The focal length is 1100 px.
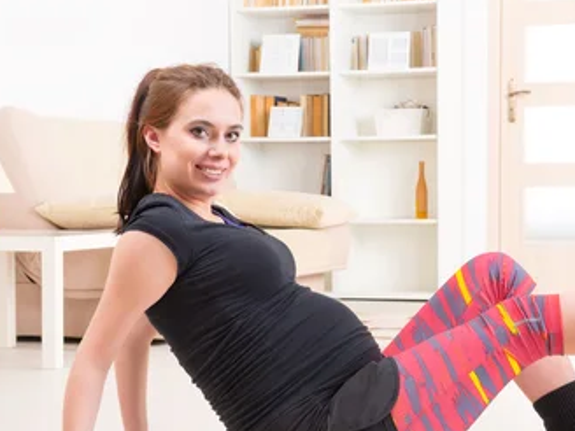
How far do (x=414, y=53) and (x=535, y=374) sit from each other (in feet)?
15.5

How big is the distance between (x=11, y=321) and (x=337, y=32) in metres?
2.80

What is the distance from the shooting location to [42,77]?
485 cm

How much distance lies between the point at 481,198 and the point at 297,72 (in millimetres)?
1277

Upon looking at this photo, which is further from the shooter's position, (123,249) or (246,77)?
(246,77)

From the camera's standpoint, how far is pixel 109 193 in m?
4.50

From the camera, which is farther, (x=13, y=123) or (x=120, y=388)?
(x=13, y=123)

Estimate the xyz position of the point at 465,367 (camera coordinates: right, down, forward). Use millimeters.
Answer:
(250, 213, 1531)

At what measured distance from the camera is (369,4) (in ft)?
20.2

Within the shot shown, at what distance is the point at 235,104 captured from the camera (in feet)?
5.68

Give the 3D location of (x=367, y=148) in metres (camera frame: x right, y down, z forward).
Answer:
(0.47, -0.40, 6.47)

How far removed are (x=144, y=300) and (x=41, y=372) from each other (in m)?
2.09

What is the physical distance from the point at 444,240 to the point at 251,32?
5.76 feet

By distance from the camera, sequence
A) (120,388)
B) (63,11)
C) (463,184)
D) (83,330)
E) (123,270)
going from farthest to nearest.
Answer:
(463,184)
(63,11)
(83,330)
(120,388)
(123,270)

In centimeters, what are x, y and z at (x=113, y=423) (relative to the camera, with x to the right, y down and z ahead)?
(-42, 50, 268)

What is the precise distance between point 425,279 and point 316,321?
4.78 m

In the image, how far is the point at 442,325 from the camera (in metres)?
1.74

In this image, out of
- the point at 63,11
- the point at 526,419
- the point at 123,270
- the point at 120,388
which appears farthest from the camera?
the point at 63,11

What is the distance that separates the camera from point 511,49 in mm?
6265

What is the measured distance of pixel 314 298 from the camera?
169 centimetres

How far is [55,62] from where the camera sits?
194 inches

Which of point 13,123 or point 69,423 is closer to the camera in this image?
point 69,423

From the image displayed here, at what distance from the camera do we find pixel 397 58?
6163mm
